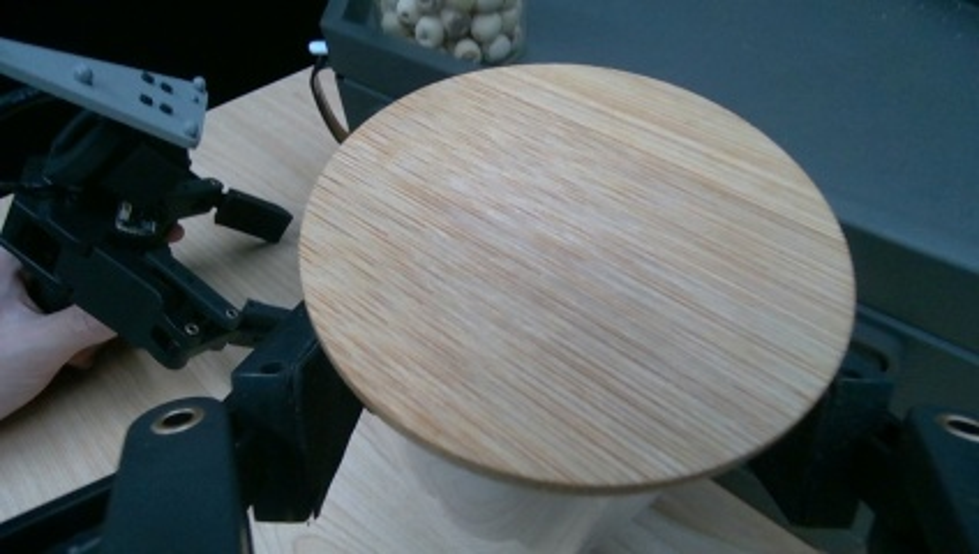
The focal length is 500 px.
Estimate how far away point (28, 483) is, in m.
0.219
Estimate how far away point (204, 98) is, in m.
0.226
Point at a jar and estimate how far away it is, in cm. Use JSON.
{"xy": [474, 28], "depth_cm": 19.5}
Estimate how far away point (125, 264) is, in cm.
19.7
